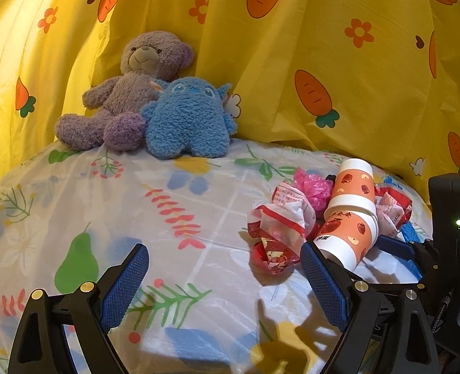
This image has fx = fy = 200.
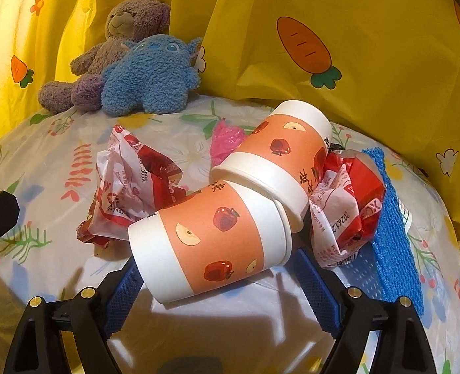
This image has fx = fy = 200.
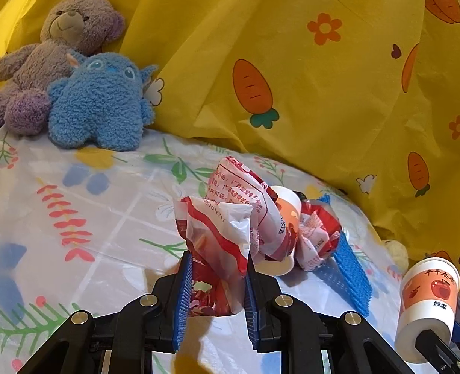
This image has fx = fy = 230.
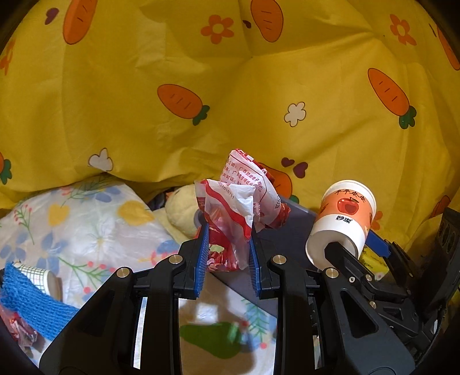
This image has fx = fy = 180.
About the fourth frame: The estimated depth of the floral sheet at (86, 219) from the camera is 24.8 cm.
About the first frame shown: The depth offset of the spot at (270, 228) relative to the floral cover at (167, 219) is -5.3 cm.
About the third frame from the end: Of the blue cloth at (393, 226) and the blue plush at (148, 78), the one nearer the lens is the blue cloth.
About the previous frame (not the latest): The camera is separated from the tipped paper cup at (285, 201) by 23.1 cm.
